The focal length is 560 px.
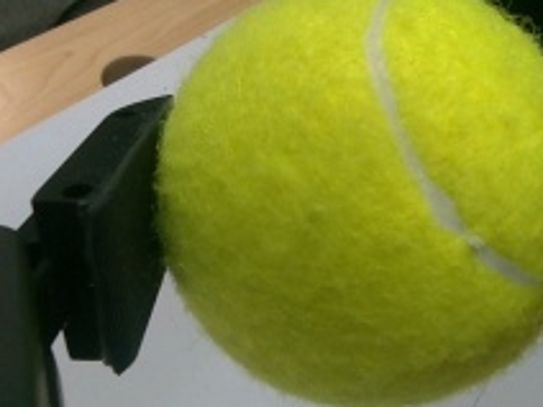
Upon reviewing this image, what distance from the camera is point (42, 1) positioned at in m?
1.57

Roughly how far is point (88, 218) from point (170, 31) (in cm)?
42.1

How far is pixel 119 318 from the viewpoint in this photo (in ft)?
0.27

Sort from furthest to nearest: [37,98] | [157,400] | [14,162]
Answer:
[37,98] → [14,162] → [157,400]

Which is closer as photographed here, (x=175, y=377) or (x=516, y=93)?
(x=516, y=93)

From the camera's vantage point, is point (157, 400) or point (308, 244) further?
point (157, 400)

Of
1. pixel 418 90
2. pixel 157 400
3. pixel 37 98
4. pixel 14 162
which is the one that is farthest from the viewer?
pixel 37 98

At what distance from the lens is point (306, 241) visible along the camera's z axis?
0.188ft

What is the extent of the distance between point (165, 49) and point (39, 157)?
0.15m

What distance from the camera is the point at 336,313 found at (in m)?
0.06

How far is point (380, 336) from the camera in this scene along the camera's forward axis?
6.0 cm

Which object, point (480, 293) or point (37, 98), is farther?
point (37, 98)

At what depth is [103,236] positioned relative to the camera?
77 mm

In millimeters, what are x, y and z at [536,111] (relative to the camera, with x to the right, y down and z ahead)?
(29, -10, 58)

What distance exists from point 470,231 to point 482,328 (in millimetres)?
13

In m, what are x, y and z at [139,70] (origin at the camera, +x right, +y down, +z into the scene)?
(-0.092, -0.094, 0.400)

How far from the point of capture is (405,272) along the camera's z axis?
5.6cm

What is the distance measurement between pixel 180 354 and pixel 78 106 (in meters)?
0.19

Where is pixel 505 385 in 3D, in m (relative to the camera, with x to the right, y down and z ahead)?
(0.121, 0.093, 0.277)

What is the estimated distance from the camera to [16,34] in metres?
1.47

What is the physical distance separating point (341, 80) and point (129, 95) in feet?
1.15

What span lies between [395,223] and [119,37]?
0.44 metres

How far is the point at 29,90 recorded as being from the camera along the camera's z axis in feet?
1.34
